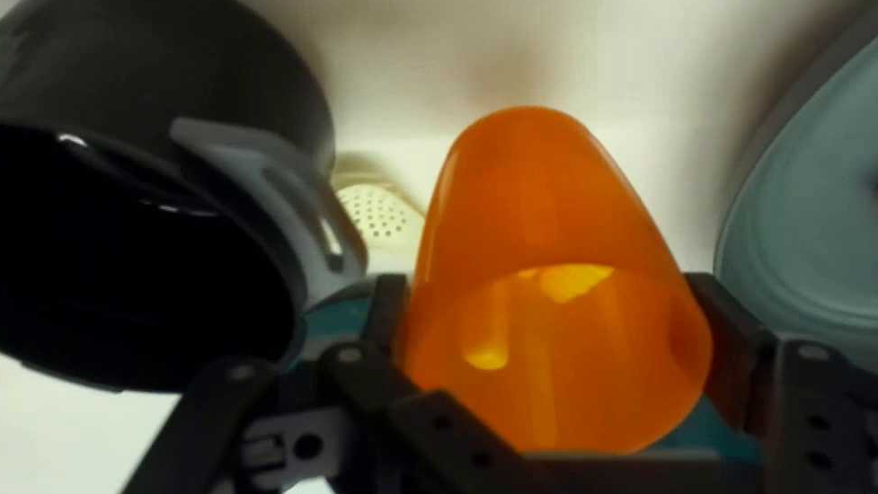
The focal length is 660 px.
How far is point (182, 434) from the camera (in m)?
0.10
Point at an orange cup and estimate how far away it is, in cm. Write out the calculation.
Location: (527, 191)
Opposite edges: (418, 255), (699, 315)
Apparent size = √((699 − 418)² + (315 − 255)²) = 287 px
Real size ≈ 6.2 cm
Distance from the camera = focal length × real size / apparent size = 660 × 6.2 / 287 = 14.3 cm
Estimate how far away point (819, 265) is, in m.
0.27
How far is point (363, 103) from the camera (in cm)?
23.3
